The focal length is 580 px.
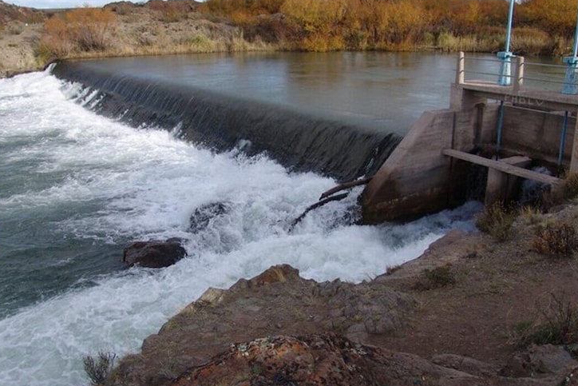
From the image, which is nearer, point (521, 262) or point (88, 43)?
point (521, 262)

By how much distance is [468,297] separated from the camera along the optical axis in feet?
22.8

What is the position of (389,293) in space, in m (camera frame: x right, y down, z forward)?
(1.19, 1.20, 6.90)

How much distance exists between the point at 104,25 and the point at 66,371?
123 ft

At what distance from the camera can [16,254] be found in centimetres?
1115

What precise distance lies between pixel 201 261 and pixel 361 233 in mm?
3209

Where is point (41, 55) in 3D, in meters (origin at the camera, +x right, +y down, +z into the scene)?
(-16.30, -9.06, 37.80)

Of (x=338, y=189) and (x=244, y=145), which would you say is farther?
(x=244, y=145)

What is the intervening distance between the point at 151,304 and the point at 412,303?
13.7ft

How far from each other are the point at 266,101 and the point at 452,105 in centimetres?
719

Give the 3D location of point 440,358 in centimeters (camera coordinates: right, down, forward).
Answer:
(127, 139, 488)

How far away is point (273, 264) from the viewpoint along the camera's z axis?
10070 millimetres

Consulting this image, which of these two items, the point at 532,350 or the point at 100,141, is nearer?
the point at 532,350

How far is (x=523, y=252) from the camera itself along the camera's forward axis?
26.8 ft

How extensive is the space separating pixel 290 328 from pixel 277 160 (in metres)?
8.97

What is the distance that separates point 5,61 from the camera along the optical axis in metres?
37.3

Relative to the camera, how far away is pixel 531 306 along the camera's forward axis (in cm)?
655

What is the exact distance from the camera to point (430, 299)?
7.00 meters

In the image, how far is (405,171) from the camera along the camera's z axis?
1209 cm

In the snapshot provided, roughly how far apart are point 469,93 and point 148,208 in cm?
775

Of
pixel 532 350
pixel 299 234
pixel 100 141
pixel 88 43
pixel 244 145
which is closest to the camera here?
pixel 532 350

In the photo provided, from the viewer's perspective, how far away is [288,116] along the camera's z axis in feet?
53.7

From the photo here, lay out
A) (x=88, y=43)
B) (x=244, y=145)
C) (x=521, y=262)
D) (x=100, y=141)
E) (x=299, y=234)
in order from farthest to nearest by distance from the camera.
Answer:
(x=88, y=43) → (x=100, y=141) → (x=244, y=145) → (x=299, y=234) → (x=521, y=262)
